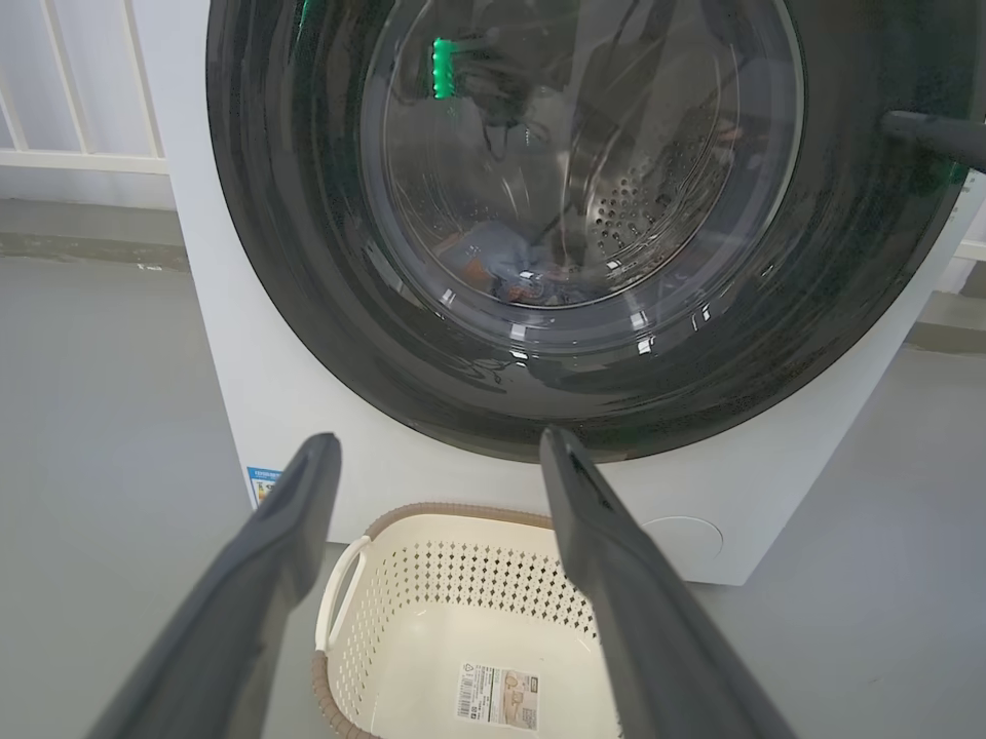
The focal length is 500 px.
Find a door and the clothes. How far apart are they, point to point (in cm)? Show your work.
Door: at (293, 257), depth ≈ 35.5 cm
Clothes: at (506, 273), depth ≈ 40.1 cm
Gap across the image ≈ 15.7 cm
Depth gap = 40.1 − 35.5 = 4.6 cm
Straight-line distance = √(gap across the image² + depth gap²) = √(15.7² + 4.6²) = 16.4 cm
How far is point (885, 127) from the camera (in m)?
0.267
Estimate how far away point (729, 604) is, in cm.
55.2
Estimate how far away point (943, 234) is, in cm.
32.4
